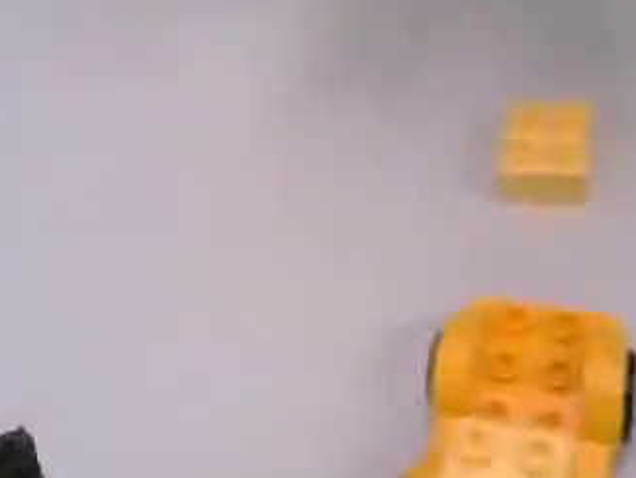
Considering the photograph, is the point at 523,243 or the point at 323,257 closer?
the point at 523,243

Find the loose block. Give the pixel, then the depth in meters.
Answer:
[546,149], 0.271 meters

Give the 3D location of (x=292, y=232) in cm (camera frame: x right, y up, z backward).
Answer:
(-1.0, 0.3, -31.3)

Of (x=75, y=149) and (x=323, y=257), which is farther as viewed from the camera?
(x=75, y=149)

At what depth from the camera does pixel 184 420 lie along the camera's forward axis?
10.92 inches

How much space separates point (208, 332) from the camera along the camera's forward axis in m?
0.296

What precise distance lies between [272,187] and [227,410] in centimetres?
9.9

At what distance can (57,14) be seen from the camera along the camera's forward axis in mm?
458

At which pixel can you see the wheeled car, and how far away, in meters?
(527, 469), 0.193 meters

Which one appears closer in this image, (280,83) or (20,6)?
(280,83)

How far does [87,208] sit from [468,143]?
17.2cm

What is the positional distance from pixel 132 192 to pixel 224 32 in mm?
107

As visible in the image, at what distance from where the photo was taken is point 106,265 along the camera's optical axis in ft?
1.085

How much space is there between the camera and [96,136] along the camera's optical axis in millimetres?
382

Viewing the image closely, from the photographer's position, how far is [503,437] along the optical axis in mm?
200

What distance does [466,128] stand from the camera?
0.319m

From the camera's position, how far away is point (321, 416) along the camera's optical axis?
26.3 centimetres

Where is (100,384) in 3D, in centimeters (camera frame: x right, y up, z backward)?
(-7.9, -5.3, -29.7)

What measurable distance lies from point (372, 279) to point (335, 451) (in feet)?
0.215
